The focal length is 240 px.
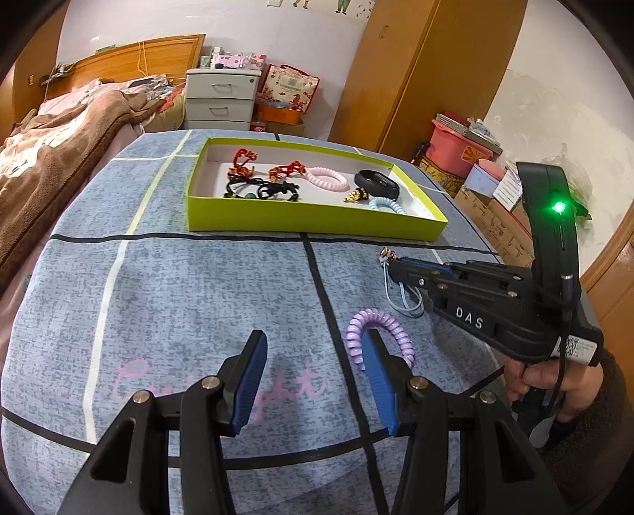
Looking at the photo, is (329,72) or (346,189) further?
(329,72)

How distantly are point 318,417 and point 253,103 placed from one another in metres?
1.382

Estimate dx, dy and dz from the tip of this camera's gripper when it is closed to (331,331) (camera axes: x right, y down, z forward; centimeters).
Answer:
(1.2, 0.3, 2.6)

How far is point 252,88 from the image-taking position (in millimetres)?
965

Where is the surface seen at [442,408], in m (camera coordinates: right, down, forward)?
(0.041, 0.043, 0.061)

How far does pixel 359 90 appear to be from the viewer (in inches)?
45.60

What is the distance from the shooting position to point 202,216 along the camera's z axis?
17.5 cm

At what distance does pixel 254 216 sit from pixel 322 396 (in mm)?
140

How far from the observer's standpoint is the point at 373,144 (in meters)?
1.069

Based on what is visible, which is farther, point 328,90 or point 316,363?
point 328,90

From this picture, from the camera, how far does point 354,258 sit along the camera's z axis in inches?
8.19

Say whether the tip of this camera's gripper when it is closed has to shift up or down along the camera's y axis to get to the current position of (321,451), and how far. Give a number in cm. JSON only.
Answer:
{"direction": "down", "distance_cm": 5.7}

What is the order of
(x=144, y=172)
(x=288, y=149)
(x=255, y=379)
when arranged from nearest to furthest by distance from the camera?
(x=255, y=379), (x=144, y=172), (x=288, y=149)

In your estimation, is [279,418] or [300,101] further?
[300,101]

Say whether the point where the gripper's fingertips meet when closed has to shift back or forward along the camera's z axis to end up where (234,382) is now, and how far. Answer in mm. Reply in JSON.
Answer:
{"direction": "back", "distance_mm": 55}

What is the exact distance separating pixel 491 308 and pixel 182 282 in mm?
189

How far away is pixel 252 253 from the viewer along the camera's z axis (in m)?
0.182

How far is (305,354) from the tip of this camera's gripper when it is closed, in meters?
0.019

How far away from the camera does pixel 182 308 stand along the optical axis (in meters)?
0.139

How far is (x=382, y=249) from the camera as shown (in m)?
0.231

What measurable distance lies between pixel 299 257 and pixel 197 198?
9.3 centimetres

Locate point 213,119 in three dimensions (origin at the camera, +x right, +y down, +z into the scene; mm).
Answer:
(-537, -829, 1047)

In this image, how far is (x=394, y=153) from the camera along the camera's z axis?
105.7 cm

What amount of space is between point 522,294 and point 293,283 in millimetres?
160

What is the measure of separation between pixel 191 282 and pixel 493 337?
0.186 meters

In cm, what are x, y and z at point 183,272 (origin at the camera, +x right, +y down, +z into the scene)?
(-9.1, 0.0, 15.4)

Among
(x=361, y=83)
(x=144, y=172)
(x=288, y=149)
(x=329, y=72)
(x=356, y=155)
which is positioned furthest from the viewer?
(x=329, y=72)
